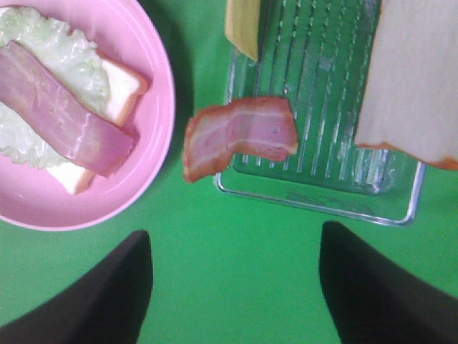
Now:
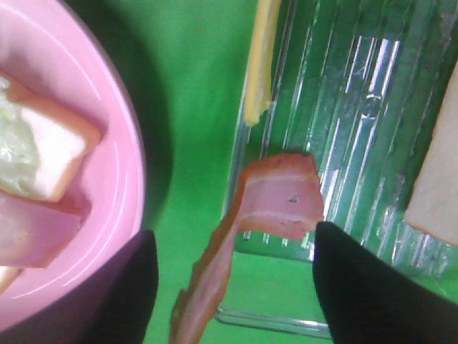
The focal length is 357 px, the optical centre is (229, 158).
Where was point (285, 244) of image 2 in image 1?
[272, 167]
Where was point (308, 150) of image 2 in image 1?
[285, 96]
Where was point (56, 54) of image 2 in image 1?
[124, 32]
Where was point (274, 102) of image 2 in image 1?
[260, 62]
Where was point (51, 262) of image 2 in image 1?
[110, 175]
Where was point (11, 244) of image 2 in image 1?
[89, 150]
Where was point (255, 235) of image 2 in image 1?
[251, 160]
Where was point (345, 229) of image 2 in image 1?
[314, 155]
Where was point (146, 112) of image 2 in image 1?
[177, 71]
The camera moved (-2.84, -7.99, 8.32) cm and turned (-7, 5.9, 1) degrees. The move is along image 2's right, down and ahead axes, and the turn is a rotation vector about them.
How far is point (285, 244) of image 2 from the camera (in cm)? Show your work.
Match in image 1: (272, 167)
Lens distortion: small
Without the rotation = (272, 167) rotated by (7, -5.9, -1) degrees = (235, 123)
Parallax in y = 123 - 244 = -121 px
Pixels from centre = 123 - 158 = -35 px
Depth = (focal length × move down - pixels from centre × move ahead) / parallax = (357 × (-7.99) - (-35) × 8.32) / (-121) = (-2852.43 - (-291.2)) / (-121) = -2561.23 / (-121) = 21.2 cm
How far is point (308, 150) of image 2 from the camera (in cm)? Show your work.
Match in image 1: (285, 96)
Lens distortion: small
Without the rotation = (285, 96) rotated by (7, -5.9, -1) degrees = (247, 50)
Parallax in y = 50 - 150 = -100 px
Pixels from centre = 50 - 158 = -108 px
Depth = (focal length × move down - pixels from centre × move ahead) / parallax = (357 × (-7.99) - (-108) × 8.32) / (-100) = (-2852.43 - (-898.56)) / (-100) = -1953.87 / (-100) = 19.5 cm
